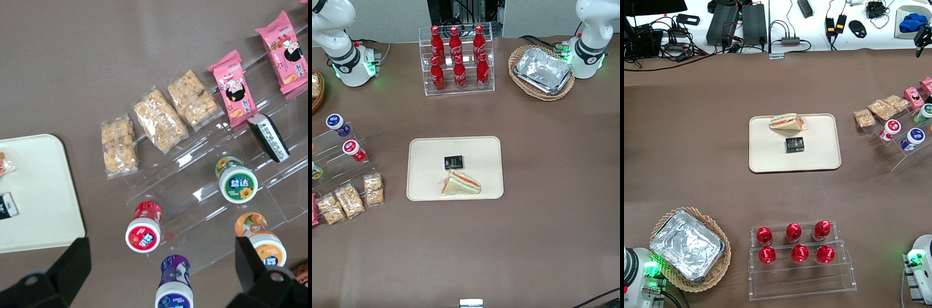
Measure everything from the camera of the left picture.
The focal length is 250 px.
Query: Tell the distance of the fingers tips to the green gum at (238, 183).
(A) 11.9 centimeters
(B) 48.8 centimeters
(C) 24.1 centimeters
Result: (C) 24.1 centimeters
